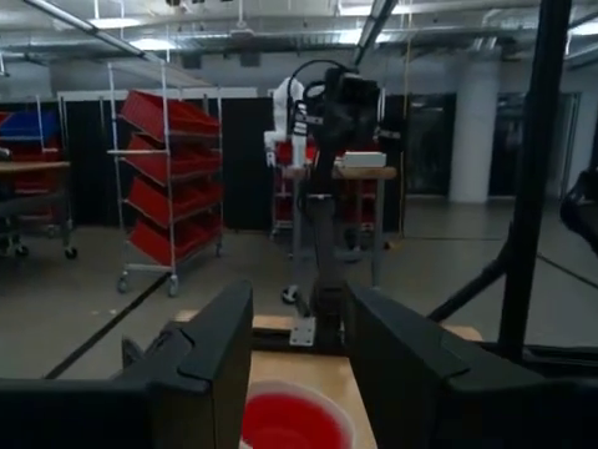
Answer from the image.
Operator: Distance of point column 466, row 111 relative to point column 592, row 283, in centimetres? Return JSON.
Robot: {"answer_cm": 280.2}
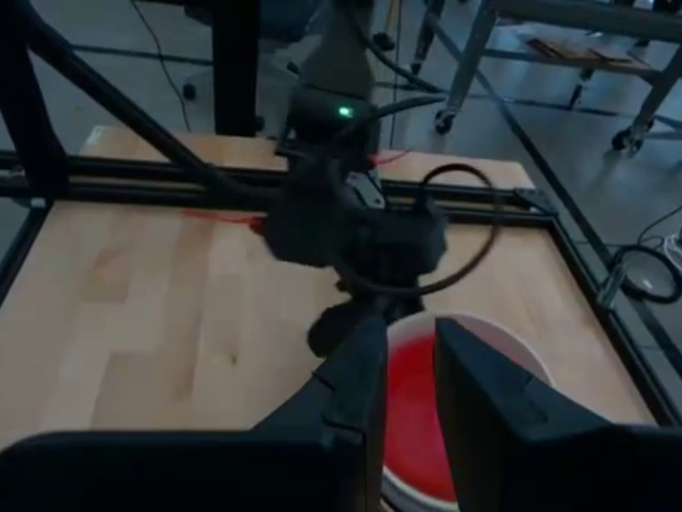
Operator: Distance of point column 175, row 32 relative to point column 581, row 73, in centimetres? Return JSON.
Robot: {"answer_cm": 283.8}
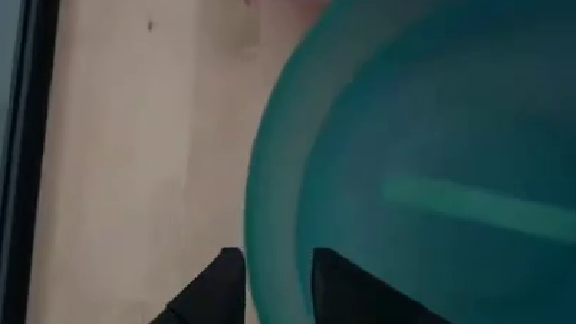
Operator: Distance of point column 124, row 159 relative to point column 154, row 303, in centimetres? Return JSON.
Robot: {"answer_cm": 9.4}
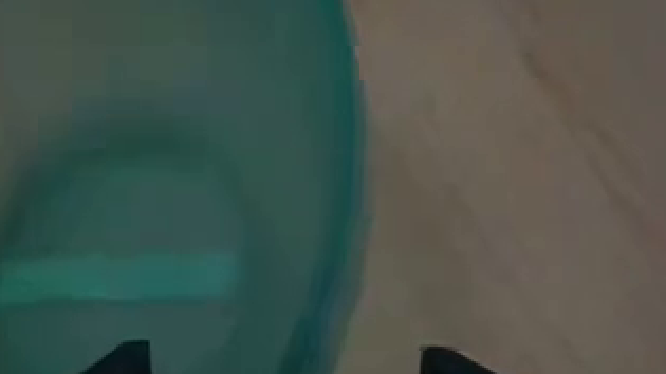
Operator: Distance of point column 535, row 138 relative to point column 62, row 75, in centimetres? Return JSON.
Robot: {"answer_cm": 11.8}
